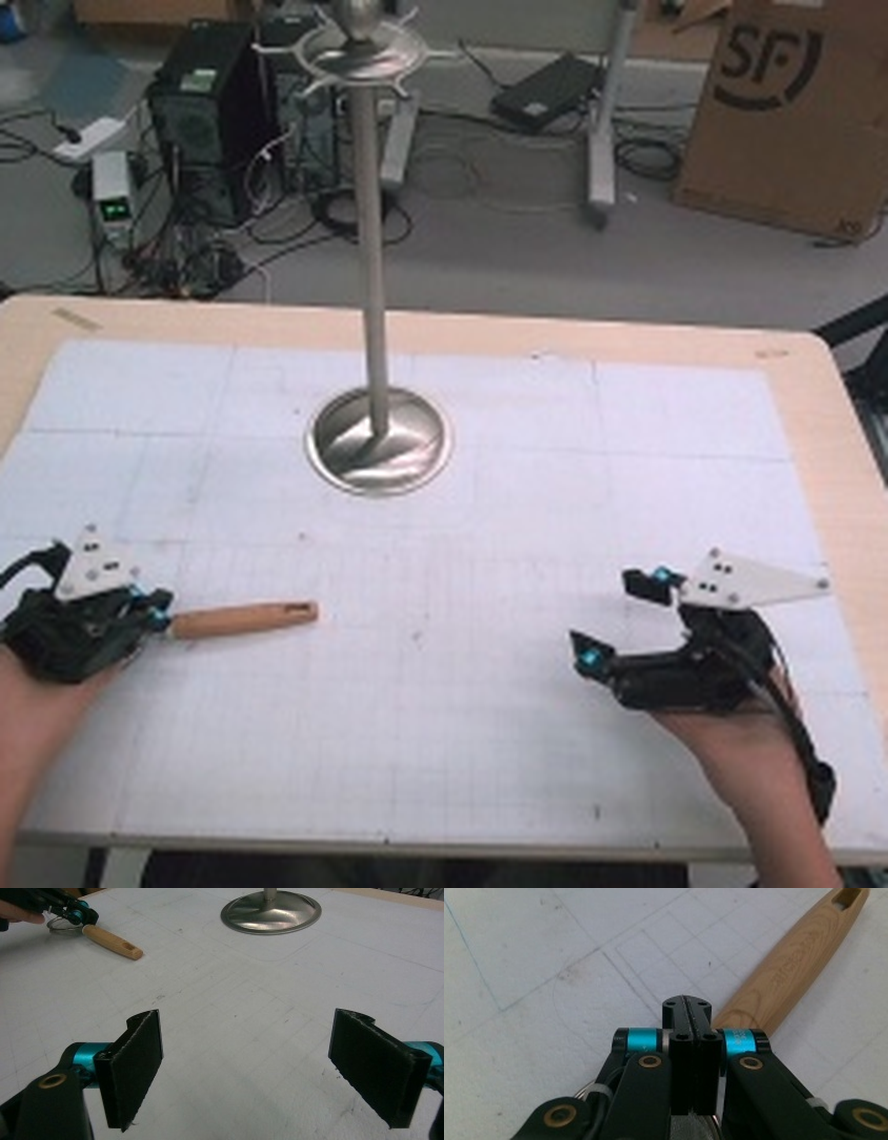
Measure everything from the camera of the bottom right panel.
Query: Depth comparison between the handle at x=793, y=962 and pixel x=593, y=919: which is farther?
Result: Pixel x=593, y=919
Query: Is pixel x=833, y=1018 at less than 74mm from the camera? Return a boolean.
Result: False
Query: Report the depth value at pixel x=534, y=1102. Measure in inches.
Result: 4.7in
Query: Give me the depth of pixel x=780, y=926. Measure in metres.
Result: 0.148m
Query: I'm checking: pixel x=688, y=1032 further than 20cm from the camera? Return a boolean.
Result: False
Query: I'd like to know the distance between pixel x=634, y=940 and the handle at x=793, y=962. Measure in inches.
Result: 3.3in
